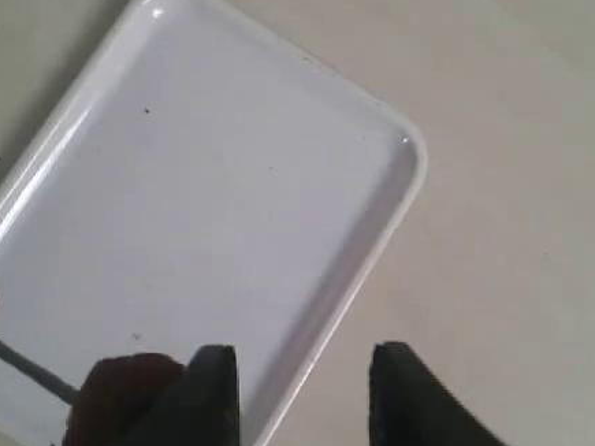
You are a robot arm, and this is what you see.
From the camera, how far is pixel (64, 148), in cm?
37.6 cm, roughly.
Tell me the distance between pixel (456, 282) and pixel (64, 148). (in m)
Roughly 0.235 m in a straight line.
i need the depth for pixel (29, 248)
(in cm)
The depth is 37.2 cm.
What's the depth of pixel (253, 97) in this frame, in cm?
38.9 cm.
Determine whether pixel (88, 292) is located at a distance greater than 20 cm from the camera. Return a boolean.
True
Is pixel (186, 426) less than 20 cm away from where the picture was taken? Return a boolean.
True
